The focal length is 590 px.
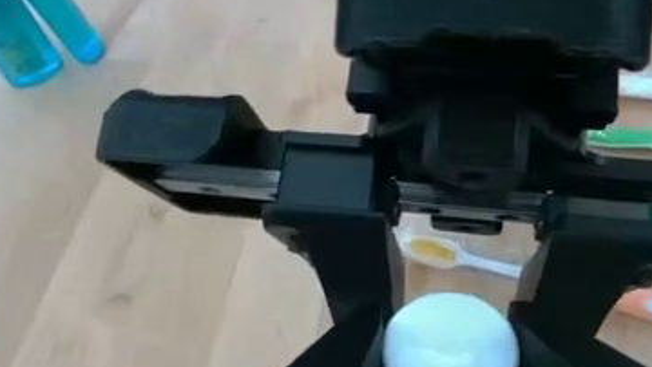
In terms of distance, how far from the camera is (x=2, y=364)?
0.933 feet

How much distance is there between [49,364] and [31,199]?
101 millimetres

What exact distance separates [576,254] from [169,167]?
0.303ft

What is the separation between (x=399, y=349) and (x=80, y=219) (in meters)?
0.274

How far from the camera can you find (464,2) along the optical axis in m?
0.085

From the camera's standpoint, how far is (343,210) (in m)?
0.126

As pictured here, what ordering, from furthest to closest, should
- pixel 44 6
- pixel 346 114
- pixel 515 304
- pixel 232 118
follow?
1. pixel 44 6
2. pixel 346 114
3. pixel 232 118
4. pixel 515 304

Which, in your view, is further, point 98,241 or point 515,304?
point 98,241

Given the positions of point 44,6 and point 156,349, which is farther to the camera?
point 44,6

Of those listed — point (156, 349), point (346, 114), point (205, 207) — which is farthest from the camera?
point (346, 114)

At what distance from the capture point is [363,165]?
0.132m

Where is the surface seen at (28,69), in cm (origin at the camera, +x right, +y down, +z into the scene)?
(-18.2, -7.0, 38.5)

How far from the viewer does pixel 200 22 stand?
40.6 centimetres

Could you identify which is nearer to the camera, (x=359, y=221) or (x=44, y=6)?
(x=359, y=221)

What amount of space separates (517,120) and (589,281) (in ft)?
0.123

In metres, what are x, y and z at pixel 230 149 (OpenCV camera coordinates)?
(-0.022, -0.008, 0.141)

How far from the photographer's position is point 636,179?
0.416 feet

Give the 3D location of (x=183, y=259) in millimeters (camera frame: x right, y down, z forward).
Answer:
(-70, 39, 301)

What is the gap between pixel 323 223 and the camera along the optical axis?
0.127m

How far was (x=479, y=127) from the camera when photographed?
117mm

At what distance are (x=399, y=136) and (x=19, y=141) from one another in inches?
12.09

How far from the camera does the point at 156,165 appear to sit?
139mm

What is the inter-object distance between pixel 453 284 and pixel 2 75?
0.308 m
